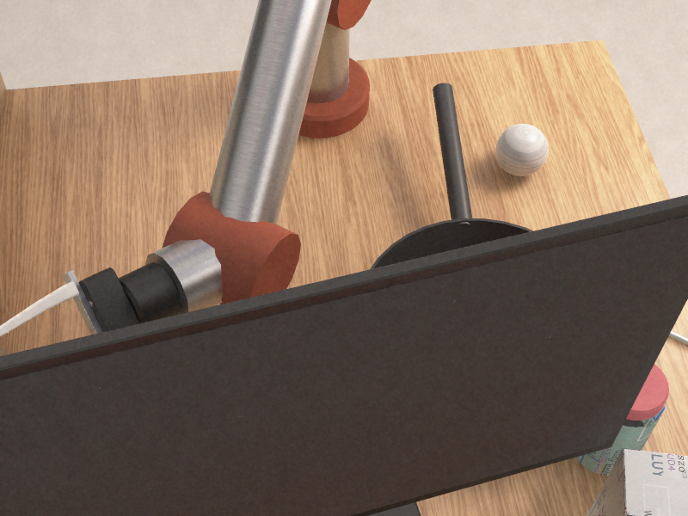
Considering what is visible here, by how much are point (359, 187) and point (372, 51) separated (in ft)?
4.124

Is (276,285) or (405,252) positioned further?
(405,252)

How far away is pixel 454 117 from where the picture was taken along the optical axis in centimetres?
108.1

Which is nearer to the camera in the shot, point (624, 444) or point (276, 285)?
point (624, 444)

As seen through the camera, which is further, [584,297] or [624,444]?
[624,444]

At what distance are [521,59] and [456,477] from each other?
62.9 cm

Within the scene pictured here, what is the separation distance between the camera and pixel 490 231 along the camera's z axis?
3.374 ft

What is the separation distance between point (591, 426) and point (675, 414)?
22.1cm

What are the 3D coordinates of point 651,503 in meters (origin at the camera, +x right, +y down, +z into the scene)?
(0.222, 0.177, 0.734)

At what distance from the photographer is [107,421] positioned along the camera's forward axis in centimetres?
55.5

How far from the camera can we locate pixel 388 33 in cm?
233.6

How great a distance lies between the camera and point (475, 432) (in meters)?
0.712

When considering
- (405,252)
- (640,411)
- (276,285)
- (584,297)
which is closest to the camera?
(584,297)

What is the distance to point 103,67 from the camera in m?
2.256

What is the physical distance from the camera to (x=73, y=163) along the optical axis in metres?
1.121

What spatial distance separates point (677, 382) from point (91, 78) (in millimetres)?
1620

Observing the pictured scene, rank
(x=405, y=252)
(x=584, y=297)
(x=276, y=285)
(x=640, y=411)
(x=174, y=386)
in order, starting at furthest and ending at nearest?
(x=405, y=252)
(x=276, y=285)
(x=640, y=411)
(x=584, y=297)
(x=174, y=386)

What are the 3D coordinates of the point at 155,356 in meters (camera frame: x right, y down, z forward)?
(-0.096, 0.050, 0.518)

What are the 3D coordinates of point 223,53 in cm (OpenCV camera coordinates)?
(-27.2, -46.0, 228.8)

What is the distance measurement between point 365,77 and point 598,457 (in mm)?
508

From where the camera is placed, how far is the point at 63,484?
0.597 metres

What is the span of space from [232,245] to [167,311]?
0.262 feet

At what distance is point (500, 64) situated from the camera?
1226 mm
